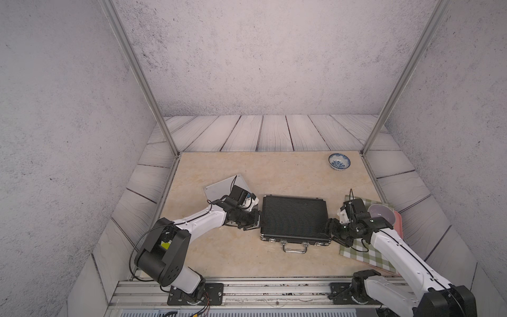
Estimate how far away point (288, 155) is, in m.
1.232
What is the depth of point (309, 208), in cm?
92.3
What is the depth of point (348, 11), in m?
0.737
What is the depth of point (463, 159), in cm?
66.2
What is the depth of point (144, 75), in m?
0.898
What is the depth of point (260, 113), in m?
1.076
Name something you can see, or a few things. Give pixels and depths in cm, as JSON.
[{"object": "blue white porcelain bowl", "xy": [340, 162], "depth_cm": 115.7}, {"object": "aluminium base rail", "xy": [213, 295], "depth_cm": 74.0}]
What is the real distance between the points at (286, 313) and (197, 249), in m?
0.426
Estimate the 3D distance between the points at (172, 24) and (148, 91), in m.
0.319
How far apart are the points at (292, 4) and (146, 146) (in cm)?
86.2
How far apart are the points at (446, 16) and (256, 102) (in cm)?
78.4
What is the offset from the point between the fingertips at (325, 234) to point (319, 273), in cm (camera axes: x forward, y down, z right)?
-3.4, 14.6, -3.5
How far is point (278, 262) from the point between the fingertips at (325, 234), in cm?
22.7
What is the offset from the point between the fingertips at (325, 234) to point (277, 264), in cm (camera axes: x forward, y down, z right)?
-0.8, 12.2, -19.9
